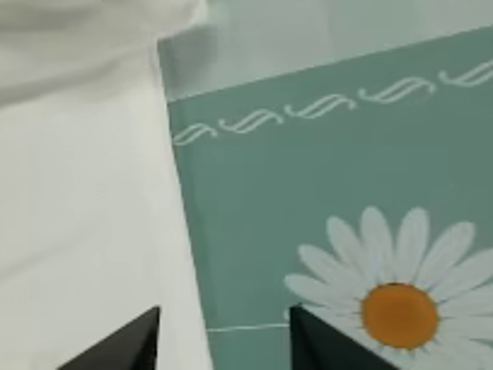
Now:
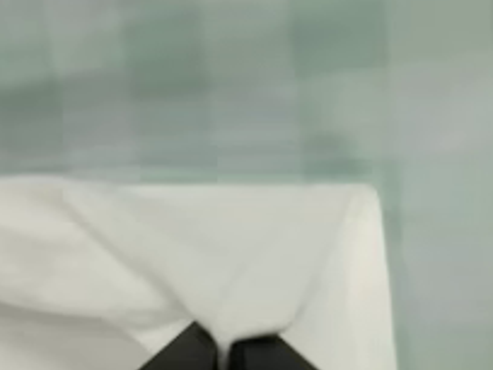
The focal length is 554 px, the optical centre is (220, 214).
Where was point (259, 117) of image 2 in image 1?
out of view
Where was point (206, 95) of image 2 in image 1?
out of view
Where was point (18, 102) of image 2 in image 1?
out of view
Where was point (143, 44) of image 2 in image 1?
out of view
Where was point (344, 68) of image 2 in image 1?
out of view
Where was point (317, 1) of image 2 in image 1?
out of view
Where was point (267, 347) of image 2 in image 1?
on the gripper
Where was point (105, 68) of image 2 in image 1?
out of view
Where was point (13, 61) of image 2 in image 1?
out of view
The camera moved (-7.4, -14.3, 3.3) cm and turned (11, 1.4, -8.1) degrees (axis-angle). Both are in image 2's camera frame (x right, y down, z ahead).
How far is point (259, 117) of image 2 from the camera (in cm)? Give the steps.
In image 1: out of view, so can't triangulate
Depth by eye ~ 25.4 cm
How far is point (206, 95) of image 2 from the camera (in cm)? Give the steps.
In image 1: out of view, so can't triangulate
Depth by eye ~ 26.1 cm
